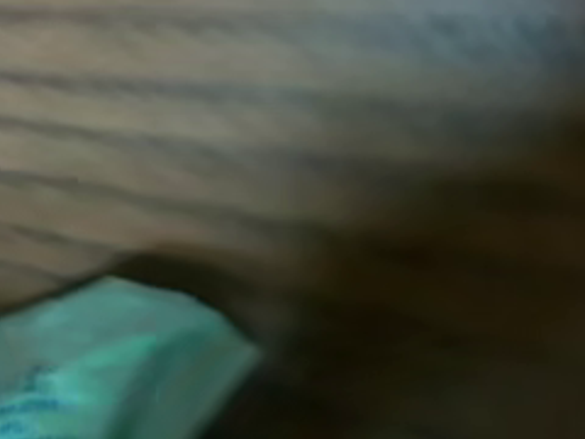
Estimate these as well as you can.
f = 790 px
Would you say point <437, 252> sits under 10 centimeters away from the camera? Return a boolean. True
I need to know if point <413, 435> is closer than 20 centimeters to the camera. Return a boolean. True
Need depth of point <403, 223> from the camera. (Unit: centimetres) 8.3 centimeters
Give me the depth of point <169, 352>. (Unit: centimetres) 9.4 centimeters
camera to point <498, 267> distance pls
(Unit: centimetres) 8.2 centimeters
